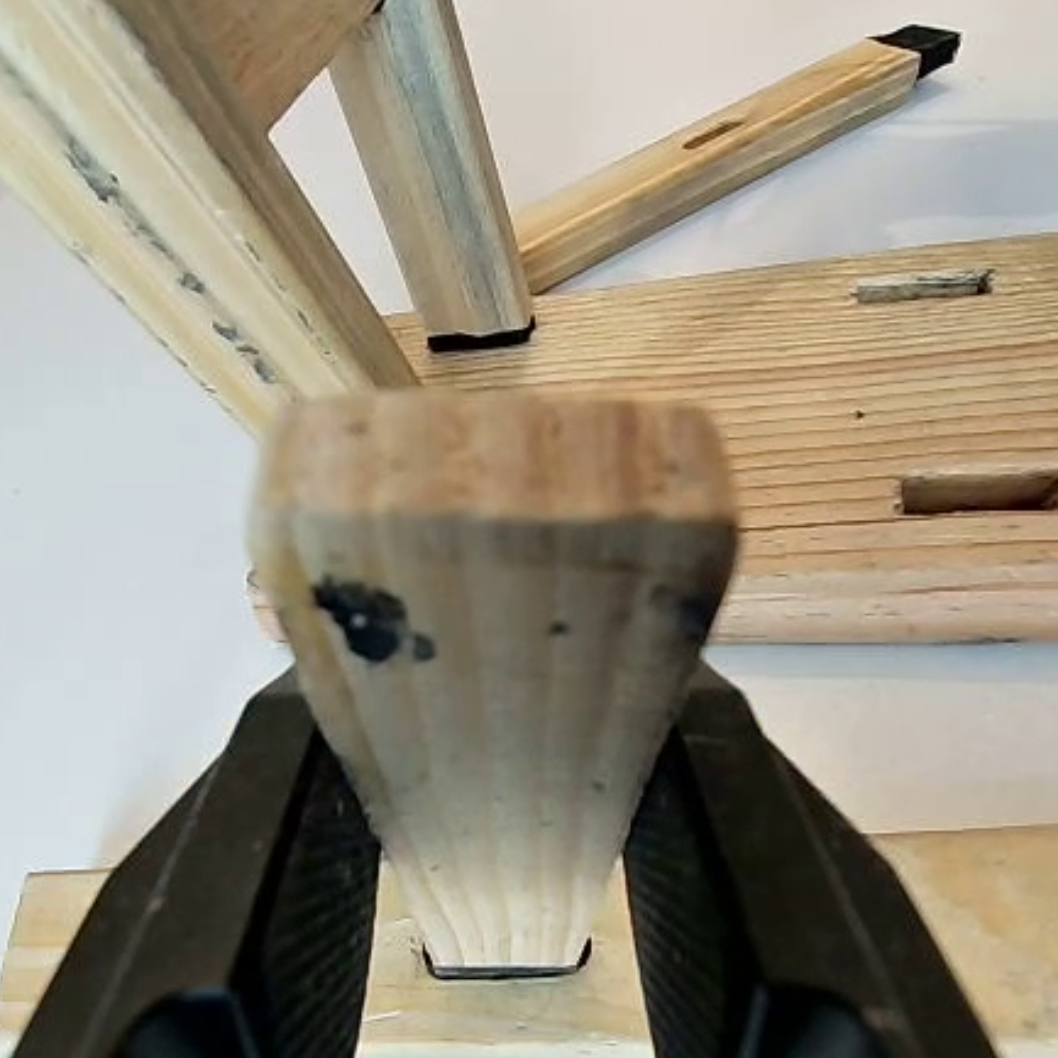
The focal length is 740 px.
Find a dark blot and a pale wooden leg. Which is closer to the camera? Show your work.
Dark blot: pixel (370, 616), depth ≈ 5.4 cm
Pale wooden leg: pixel (401, 74), depth ≈ 20.4 cm
Compare the depths: 5.4 < 20.4
Closer to the camera: dark blot
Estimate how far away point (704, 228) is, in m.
0.313
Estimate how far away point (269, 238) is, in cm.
12.3
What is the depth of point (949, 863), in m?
0.123
